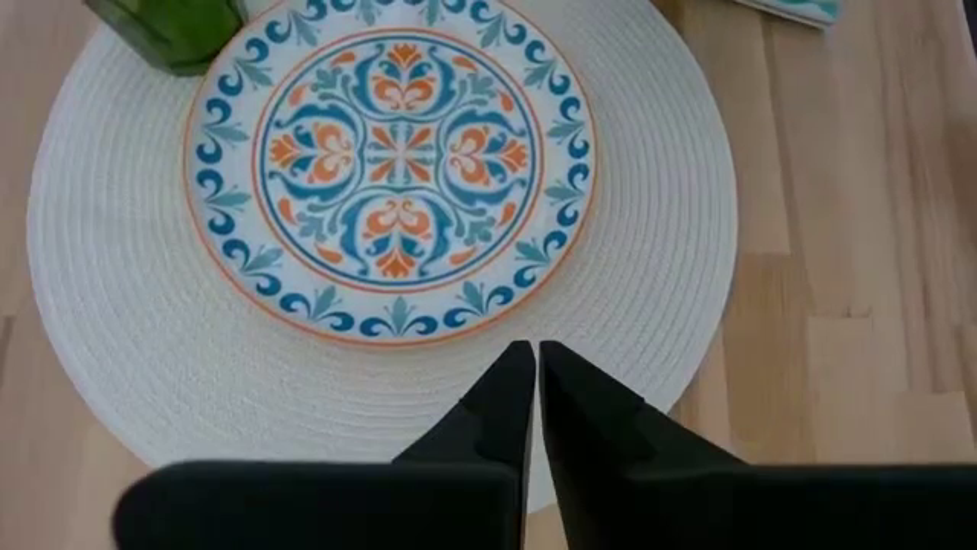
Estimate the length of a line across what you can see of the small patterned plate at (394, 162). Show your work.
Actual size ≈ 20.1 cm
Edge pixels: (187, 171), (590, 171)
Size in the image = 590 - 187 = 403 px
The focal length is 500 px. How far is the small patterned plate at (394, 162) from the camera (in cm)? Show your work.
Depth = focal length * actual size / size in the image = 500 * 20.1 / 403 = 24.9 cm
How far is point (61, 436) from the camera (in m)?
0.226
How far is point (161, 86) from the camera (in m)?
0.269
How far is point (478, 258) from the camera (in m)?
0.250
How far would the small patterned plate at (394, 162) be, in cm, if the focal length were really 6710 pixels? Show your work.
Depth = focal length * actual size / size in the image = 6710 * 20.1 / 403 = 334.7 cm
